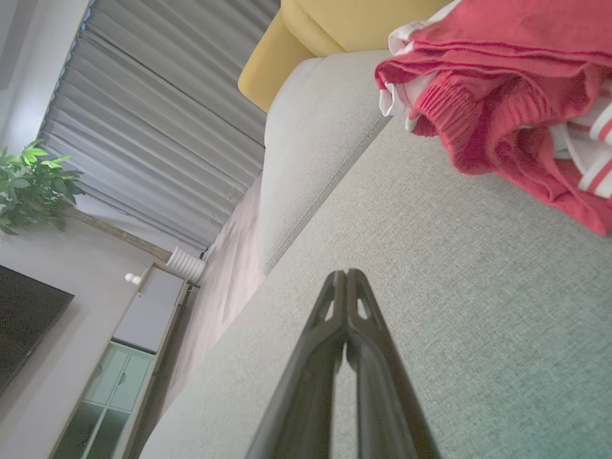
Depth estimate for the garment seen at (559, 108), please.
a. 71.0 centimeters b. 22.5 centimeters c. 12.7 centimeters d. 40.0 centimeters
c
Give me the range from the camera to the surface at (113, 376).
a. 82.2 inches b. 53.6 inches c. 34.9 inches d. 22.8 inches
a
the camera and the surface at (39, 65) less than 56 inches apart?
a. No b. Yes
a
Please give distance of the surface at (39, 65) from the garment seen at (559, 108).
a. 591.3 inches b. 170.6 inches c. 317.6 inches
b
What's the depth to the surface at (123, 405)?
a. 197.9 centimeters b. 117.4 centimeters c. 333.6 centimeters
a
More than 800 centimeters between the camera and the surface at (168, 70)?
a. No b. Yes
a
